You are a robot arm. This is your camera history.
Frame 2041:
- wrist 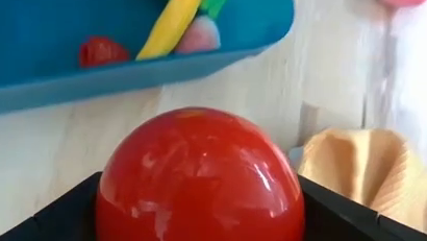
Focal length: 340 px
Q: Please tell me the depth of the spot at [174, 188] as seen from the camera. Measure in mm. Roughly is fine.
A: Roughly 73 mm
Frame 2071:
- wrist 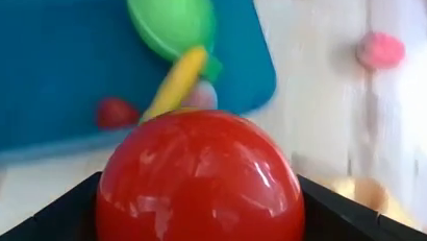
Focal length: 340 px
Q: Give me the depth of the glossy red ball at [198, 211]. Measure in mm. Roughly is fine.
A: Roughly 73 mm
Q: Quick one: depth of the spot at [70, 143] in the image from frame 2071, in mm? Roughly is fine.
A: Roughly 148 mm
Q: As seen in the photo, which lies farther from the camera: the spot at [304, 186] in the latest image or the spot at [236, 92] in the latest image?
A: The spot at [236, 92] in the latest image
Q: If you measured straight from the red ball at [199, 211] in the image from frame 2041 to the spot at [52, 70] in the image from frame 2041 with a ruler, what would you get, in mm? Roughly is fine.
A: Roughly 138 mm
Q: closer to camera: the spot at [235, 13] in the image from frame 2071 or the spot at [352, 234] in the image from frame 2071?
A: The spot at [352, 234] in the image from frame 2071
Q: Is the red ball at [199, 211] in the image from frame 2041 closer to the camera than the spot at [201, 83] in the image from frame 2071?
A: Yes
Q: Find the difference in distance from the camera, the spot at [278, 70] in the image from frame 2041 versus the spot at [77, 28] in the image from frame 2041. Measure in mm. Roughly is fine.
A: Roughly 37 mm
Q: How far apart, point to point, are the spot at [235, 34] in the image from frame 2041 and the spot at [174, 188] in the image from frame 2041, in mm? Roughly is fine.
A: Roughly 129 mm
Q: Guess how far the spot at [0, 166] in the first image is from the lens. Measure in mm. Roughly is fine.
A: Roughly 158 mm
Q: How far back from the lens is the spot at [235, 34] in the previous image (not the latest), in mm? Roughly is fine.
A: Roughly 185 mm
